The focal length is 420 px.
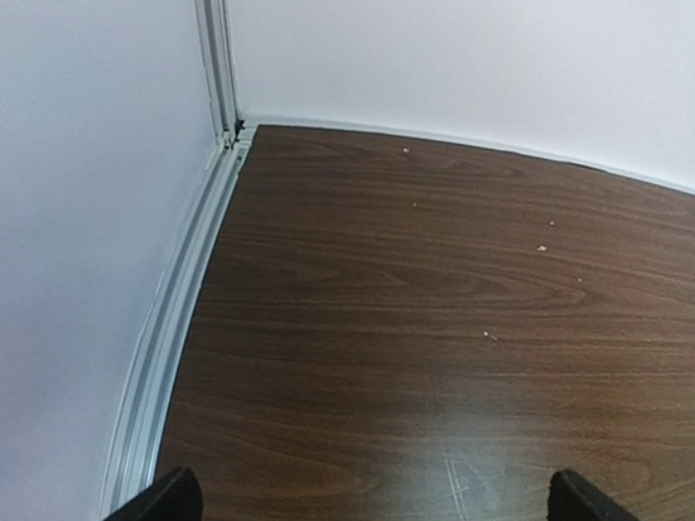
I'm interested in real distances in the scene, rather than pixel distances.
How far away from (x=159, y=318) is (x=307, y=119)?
0.336 meters

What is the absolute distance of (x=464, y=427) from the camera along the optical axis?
32.5 centimetres

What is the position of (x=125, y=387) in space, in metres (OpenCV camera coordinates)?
(-0.204, 0.113, 0.340)

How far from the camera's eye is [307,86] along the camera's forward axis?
1.758 feet

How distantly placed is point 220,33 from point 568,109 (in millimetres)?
469

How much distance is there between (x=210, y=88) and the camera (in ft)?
1.689

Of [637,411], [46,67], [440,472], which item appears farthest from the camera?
[637,411]

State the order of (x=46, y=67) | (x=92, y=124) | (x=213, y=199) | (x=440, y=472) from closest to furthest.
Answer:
1. (x=46, y=67)
2. (x=92, y=124)
3. (x=440, y=472)
4. (x=213, y=199)

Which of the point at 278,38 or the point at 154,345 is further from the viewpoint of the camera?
the point at 278,38

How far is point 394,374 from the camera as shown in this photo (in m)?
0.353

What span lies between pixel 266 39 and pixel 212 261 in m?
0.293

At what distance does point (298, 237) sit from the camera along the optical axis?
1.436ft

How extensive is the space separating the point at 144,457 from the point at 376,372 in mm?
209

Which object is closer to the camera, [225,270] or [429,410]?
[429,410]

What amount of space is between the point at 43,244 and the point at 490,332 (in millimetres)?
376

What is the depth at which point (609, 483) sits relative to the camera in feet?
0.951

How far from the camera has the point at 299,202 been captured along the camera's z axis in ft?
1.536

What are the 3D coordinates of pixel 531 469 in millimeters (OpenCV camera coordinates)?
(153, 175, 302)

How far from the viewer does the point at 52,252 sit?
0.244 meters

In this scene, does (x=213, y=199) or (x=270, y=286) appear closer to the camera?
(x=270, y=286)

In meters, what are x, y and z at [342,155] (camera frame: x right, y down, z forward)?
(-0.007, -0.131, 0.520)

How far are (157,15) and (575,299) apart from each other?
1.689ft

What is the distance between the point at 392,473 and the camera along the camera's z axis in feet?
0.987
